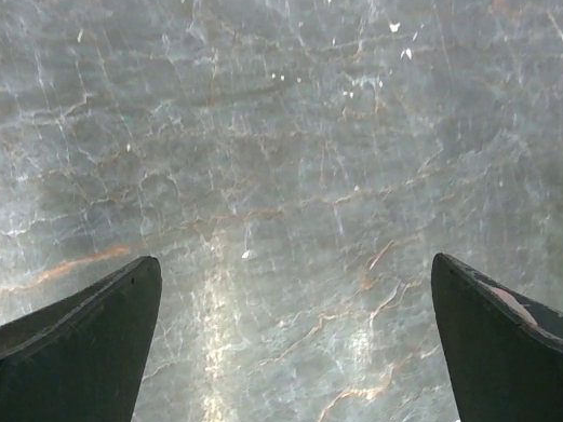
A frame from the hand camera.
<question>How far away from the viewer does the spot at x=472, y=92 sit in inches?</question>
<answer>16.8 in</answer>
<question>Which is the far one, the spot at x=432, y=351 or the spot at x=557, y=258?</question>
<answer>the spot at x=557, y=258</answer>
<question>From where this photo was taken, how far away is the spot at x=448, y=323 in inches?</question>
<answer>5.0 in</answer>
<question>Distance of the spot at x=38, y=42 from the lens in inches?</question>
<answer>10.9 in</answer>
